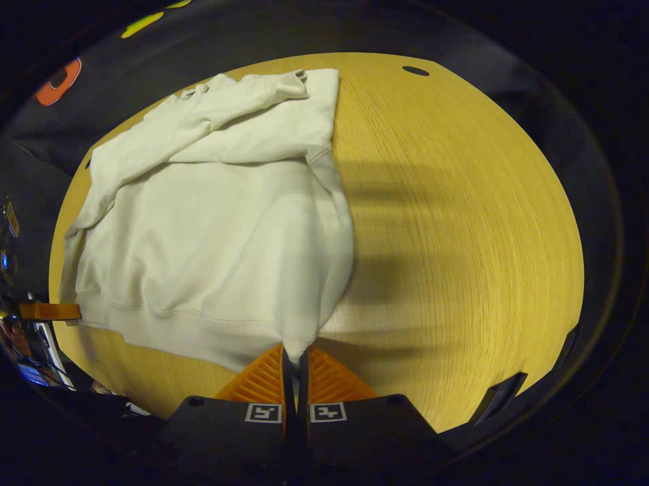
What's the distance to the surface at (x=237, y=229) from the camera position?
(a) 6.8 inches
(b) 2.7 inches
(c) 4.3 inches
a

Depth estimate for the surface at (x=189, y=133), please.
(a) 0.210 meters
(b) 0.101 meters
a

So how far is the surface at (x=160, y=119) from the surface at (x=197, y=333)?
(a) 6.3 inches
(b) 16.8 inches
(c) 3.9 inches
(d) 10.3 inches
b

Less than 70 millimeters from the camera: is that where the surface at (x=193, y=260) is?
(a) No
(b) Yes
a

